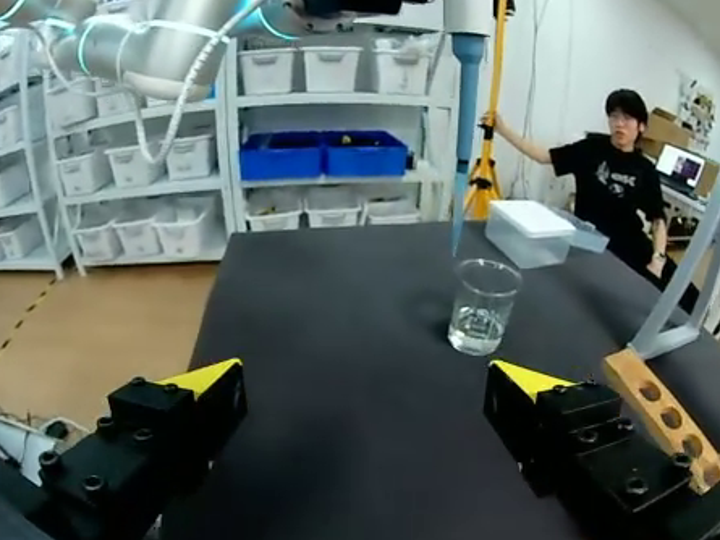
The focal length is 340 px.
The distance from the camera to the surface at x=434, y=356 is 0.33 m.
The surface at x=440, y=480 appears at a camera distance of 0.21 m.
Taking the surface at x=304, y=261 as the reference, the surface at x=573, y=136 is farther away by 1.80 m.
